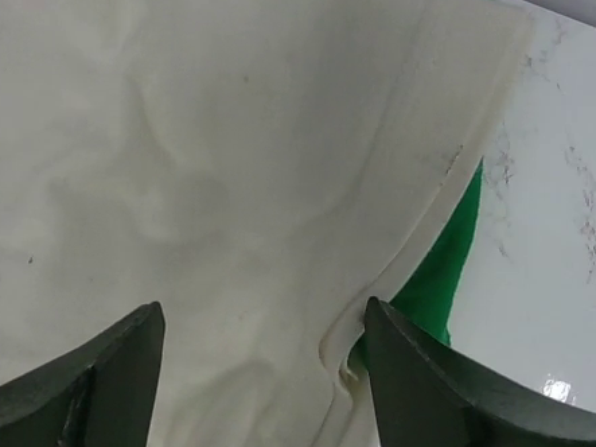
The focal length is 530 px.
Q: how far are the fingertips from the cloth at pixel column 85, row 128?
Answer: about 8.5 cm
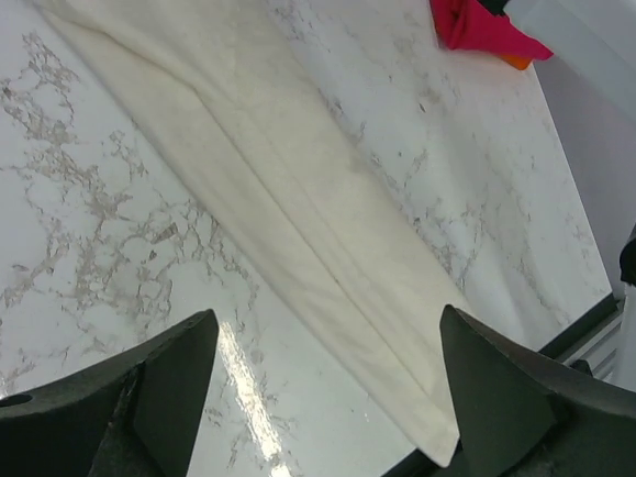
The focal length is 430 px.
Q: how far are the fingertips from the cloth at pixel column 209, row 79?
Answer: about 34.2 cm
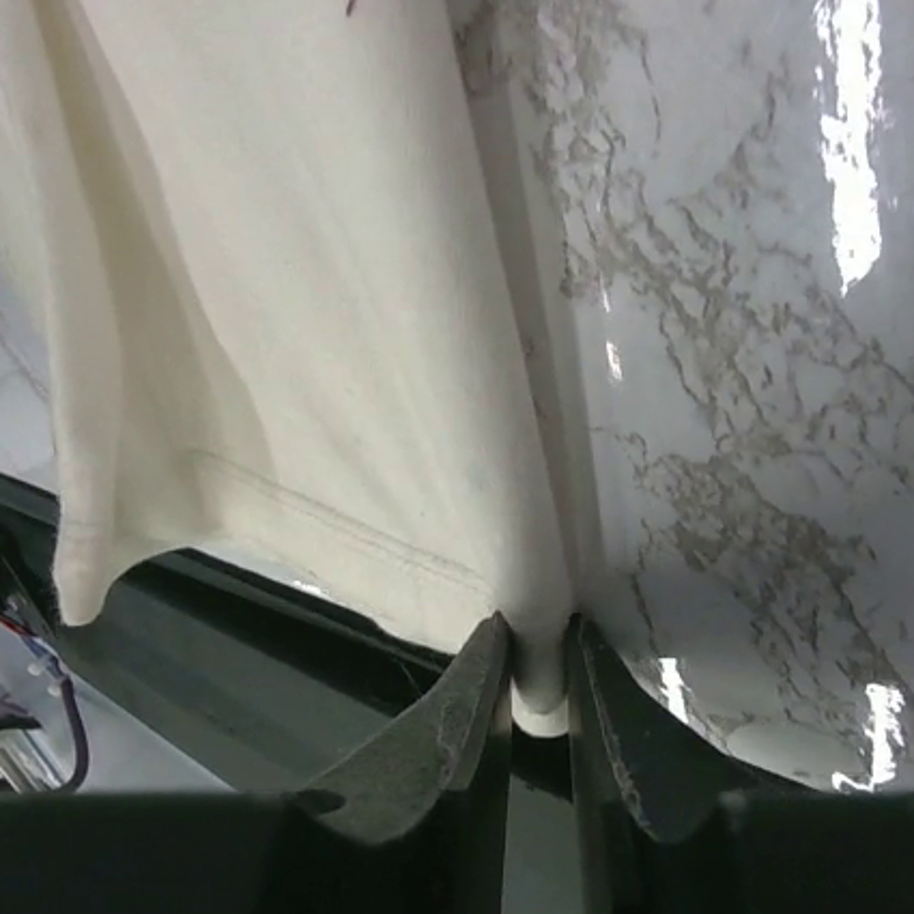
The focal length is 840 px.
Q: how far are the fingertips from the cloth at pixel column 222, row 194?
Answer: about 9.6 cm
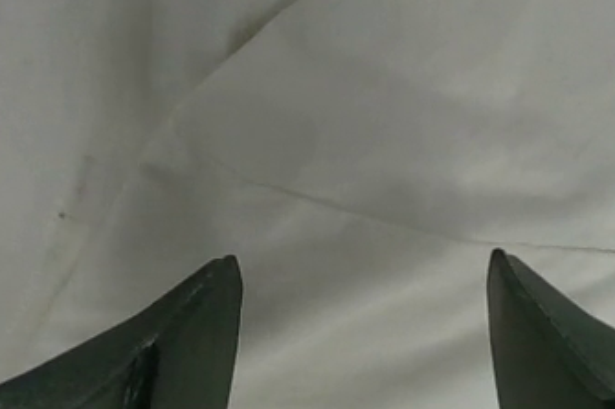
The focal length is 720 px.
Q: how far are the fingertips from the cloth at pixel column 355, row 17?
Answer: about 5.4 cm
